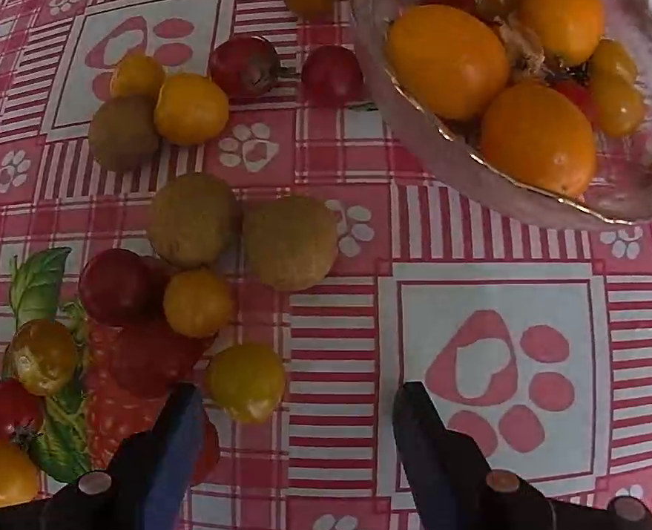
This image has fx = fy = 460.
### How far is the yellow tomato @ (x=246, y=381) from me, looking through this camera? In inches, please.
4.5 inches

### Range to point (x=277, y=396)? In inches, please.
4.6 inches

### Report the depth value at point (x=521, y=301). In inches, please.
5.1 inches

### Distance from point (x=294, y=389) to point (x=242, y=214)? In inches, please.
2.1 inches

